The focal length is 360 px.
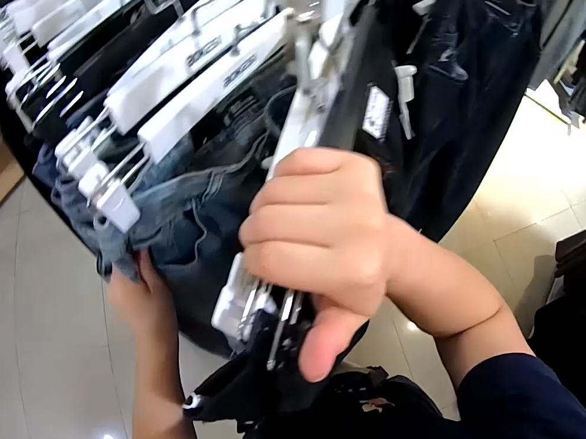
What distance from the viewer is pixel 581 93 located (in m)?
1.349

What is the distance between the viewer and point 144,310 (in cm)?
33.8

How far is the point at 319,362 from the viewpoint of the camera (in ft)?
0.450

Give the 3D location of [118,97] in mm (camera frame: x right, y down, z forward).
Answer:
(-136, -90, 245)

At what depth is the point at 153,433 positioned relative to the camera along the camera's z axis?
1.077 feet

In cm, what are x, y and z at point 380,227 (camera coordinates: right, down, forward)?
(4.0, 0.4, 16.1)

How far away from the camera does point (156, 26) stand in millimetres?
282

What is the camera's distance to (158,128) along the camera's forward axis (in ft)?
0.759

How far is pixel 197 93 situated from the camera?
0.242m

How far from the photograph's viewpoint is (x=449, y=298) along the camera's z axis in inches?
10.41

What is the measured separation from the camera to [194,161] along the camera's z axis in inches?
13.08

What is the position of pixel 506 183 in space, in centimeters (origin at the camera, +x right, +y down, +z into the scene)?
(104.3, -15.8, 155.0)

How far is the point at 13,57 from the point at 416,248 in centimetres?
48.8
